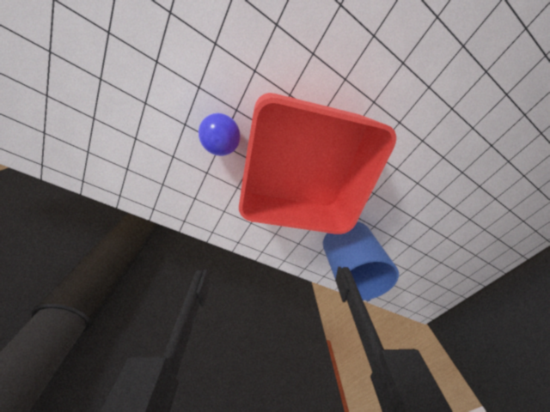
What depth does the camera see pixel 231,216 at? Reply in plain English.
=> It's 30.3 centimeters away.
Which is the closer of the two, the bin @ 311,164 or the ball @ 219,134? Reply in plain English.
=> The ball.
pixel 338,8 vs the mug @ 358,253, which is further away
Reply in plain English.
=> The mug @ 358,253 sits farther back.
